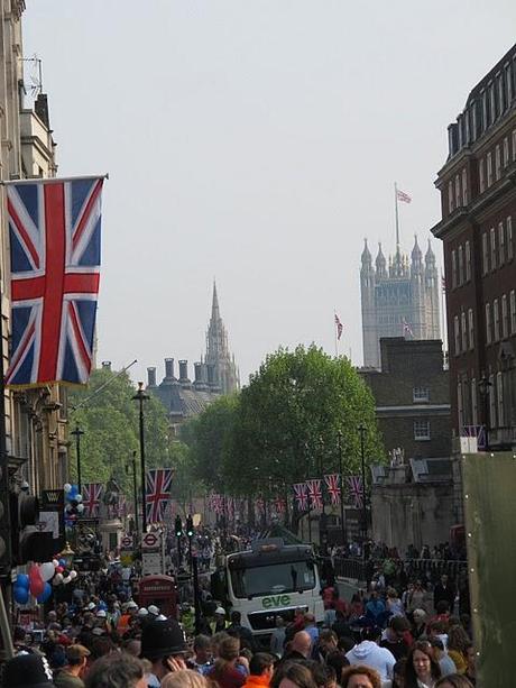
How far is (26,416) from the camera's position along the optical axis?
56844 mm

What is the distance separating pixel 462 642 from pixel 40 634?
15114mm

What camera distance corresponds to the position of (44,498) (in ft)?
154

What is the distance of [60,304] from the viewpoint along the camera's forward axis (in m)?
26.7

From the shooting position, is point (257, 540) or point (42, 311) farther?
point (257, 540)

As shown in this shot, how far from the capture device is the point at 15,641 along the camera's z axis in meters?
29.9

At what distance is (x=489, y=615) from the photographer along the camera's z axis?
974 centimetres

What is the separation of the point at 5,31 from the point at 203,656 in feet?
117

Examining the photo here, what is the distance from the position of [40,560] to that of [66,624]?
22.3m

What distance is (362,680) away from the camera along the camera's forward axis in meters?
13.9

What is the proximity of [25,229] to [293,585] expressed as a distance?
21.6 m

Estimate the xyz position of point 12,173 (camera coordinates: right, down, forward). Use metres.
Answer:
(-6.07, -4.22, 54.31)

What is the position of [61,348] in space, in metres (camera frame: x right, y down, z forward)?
(-2.43, 0.06, 27.11)

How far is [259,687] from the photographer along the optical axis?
1623 cm

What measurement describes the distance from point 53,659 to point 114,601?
28.0m

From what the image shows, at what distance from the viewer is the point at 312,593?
45.8 metres

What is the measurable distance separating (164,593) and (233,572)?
459cm

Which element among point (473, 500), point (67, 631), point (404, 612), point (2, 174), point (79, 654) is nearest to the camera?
point (473, 500)

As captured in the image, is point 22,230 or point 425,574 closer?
point 22,230

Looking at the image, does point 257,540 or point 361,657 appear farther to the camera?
point 257,540

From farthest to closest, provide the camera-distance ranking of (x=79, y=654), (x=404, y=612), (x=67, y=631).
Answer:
(x=404, y=612) > (x=67, y=631) > (x=79, y=654)

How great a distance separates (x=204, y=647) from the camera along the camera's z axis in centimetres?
2089

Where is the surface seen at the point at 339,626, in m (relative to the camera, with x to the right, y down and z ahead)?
(1.01, 3.50, 27.12)
